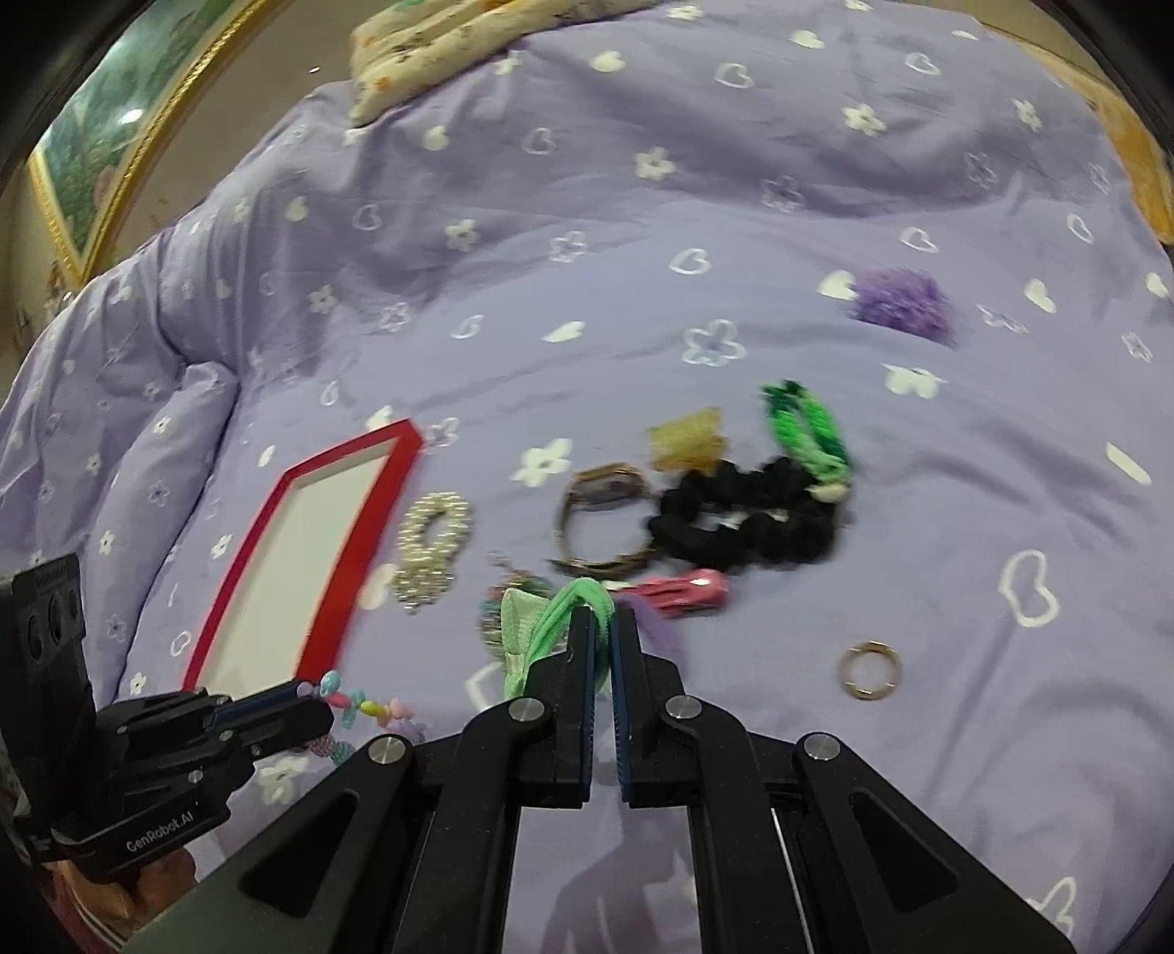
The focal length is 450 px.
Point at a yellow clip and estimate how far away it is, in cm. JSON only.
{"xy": [690, 442], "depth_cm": 22.3}
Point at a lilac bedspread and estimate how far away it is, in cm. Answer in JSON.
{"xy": [629, 223], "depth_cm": 42.3}
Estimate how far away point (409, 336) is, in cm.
49.9
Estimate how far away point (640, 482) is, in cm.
24.2
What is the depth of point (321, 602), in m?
0.250
